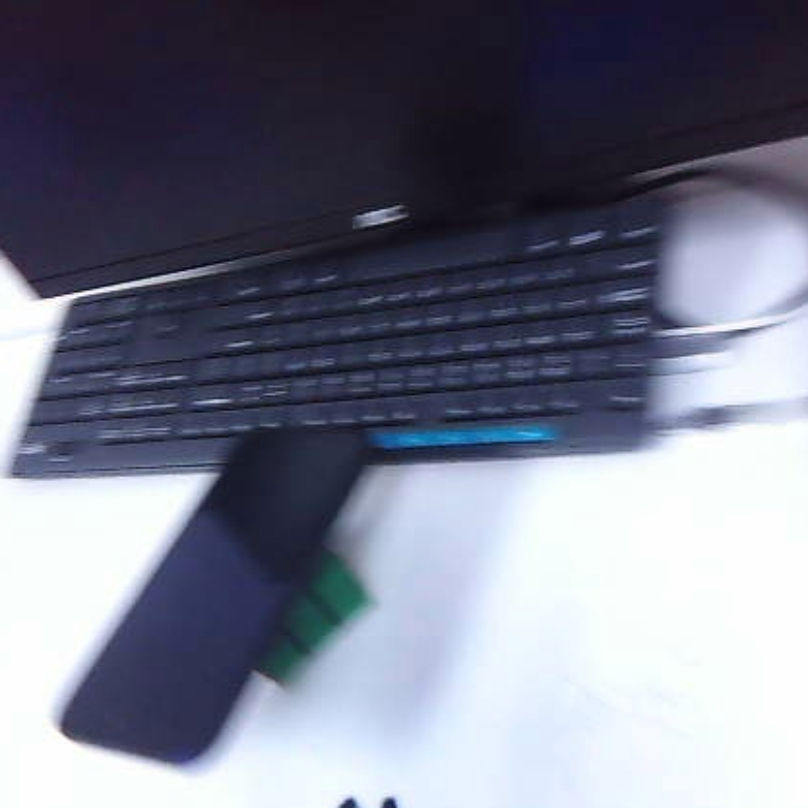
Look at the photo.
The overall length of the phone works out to 163 mm.
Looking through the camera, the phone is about 369 mm away.
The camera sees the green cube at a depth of 400 mm.
